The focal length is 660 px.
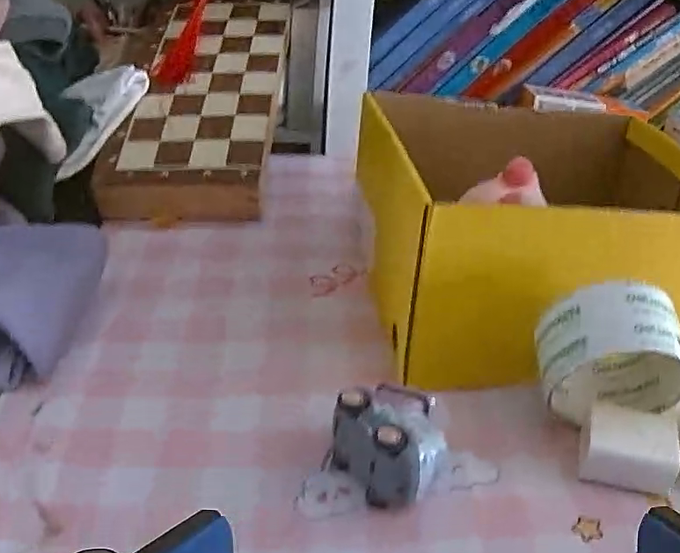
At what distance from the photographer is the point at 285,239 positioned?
0.533 m

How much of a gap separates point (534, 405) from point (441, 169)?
0.234 meters

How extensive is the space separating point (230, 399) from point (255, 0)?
489 mm

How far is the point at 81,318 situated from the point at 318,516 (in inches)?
9.01

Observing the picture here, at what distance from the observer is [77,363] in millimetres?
387

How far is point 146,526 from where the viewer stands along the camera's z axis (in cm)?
28.5

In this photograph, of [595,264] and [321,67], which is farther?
[321,67]

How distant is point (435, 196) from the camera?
54.4 centimetres

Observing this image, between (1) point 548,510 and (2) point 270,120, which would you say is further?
(2) point 270,120

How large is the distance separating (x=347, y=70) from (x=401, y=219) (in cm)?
34.7

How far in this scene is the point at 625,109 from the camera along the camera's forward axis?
2.306 ft

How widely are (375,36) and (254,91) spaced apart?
21.1 cm

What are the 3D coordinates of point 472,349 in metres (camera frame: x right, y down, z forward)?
(0.074, 0.041, 0.363)

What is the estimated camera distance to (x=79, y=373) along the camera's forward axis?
1.244ft

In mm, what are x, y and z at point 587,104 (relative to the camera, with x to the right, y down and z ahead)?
(278, -205, 705)

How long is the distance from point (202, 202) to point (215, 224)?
0.077 feet

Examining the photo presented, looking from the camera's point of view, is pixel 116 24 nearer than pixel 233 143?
No

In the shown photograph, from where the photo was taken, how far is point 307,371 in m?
0.389

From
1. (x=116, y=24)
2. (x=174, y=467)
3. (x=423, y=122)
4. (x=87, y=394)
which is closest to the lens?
(x=174, y=467)

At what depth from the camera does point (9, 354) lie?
1.183ft

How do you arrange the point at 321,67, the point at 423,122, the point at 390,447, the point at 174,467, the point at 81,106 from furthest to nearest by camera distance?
the point at 321,67 > the point at 81,106 > the point at 423,122 > the point at 174,467 > the point at 390,447

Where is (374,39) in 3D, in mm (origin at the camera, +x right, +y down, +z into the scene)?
(33, -276, 729)

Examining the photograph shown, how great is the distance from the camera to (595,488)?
0.311 m
